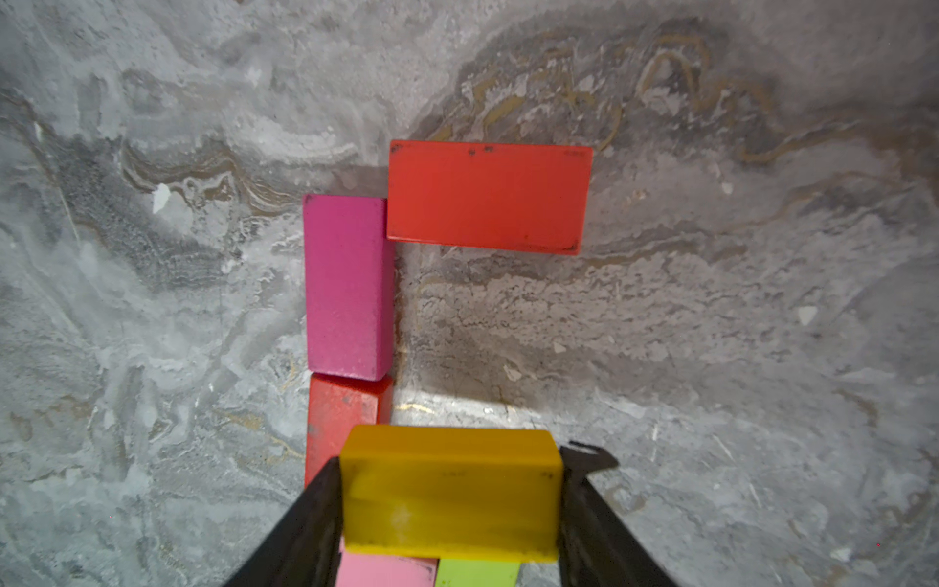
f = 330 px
> what depth is the yellow block located at 445,492 at
Answer in a sentence.
It's roughly 3.3 inches from the lens.
> From the camera, how far is the magenta brick located at 350,251? Tell me briefly.
Roughly 4.3 inches from the viewpoint.
> The length of the yellow block located at 445,492 is what? Tell me briefly.
About 2.2 inches.
> Calculate the distance from the magenta brick located at 350,251 to the yellow block located at 445,492. Tell me briefly.
roughly 2.9 inches
